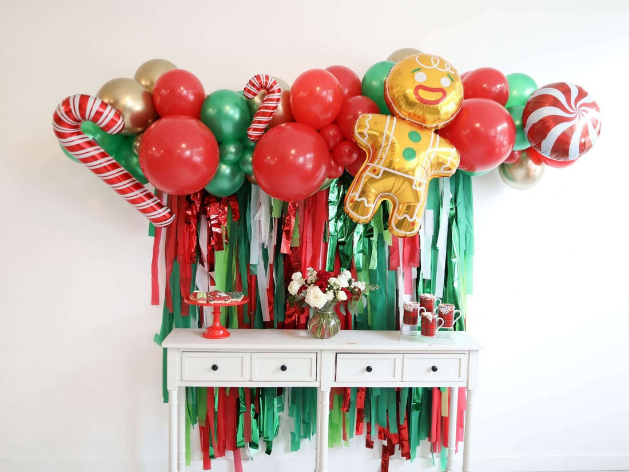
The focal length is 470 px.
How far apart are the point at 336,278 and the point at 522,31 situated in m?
1.64

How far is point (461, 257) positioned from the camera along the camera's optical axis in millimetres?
2447

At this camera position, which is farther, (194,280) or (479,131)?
(194,280)

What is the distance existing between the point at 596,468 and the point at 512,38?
2414 millimetres

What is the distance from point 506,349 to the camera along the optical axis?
8.47 feet

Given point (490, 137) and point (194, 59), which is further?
point (194, 59)

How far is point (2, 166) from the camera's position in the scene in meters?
2.31

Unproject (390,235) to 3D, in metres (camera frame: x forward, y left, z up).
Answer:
(2.38, -0.38, 0.00)

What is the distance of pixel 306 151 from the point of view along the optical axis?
182cm

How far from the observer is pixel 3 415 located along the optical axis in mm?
2359

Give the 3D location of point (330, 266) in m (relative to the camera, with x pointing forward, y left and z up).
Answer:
(2.36, -0.08, -0.16)

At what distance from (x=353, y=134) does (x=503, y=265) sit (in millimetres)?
1237

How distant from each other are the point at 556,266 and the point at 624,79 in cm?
107

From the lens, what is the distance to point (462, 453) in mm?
2453

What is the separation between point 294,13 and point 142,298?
64.4 inches

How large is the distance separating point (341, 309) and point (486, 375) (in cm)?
91

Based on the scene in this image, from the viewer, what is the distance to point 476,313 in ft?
8.38

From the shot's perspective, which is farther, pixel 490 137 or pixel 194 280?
pixel 194 280

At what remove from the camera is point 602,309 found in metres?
2.62

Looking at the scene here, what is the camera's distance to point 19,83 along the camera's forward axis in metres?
2.29

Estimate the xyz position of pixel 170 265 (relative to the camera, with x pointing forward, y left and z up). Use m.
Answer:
(2.32, 0.71, -0.15)
